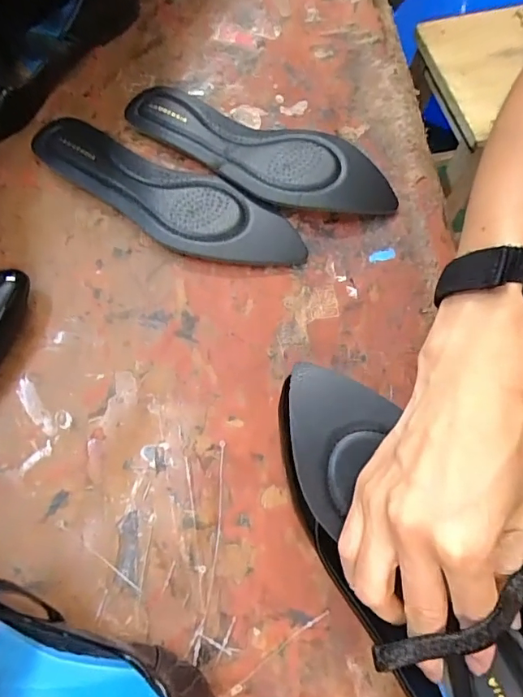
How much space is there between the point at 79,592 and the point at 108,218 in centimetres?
26.0

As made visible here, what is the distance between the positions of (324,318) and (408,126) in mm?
194

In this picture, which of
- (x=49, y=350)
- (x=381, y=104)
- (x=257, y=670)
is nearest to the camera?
(x=257, y=670)

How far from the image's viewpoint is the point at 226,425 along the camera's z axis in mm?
314

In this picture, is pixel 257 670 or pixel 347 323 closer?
pixel 257 670

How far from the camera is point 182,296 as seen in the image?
1.143 ft

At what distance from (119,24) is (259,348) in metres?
0.377

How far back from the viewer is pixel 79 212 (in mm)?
376

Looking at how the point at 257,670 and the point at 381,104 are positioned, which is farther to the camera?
the point at 381,104

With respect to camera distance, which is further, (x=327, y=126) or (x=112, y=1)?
(x=112, y=1)

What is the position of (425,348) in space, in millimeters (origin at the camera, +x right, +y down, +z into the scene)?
(88, 0, 255)

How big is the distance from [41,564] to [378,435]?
213mm

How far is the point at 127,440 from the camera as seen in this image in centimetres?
31.1

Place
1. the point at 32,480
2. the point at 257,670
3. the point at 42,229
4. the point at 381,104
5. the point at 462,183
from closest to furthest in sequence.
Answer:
the point at 257,670 < the point at 32,480 < the point at 42,229 < the point at 381,104 < the point at 462,183

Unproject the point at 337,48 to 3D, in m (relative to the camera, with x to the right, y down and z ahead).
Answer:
(0.070, -0.275, 0.436)

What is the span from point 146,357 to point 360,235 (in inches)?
7.38

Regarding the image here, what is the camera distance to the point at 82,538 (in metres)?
0.290

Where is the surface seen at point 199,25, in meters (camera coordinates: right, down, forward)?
(-0.059, -0.308, 0.454)

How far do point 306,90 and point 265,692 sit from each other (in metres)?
0.451

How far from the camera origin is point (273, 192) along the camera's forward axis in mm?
367

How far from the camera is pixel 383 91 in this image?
16.62 inches

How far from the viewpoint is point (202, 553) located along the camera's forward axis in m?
0.285

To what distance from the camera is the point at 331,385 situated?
0.286 m
